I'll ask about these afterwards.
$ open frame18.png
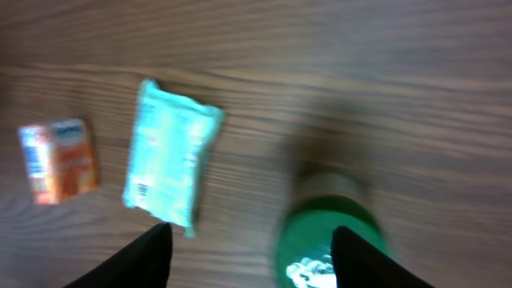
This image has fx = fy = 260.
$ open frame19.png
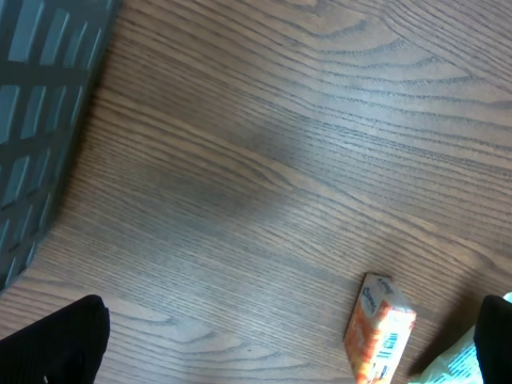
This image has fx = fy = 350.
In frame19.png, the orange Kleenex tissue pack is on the right.
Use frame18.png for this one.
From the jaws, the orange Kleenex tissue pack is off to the left as seen in the photo.
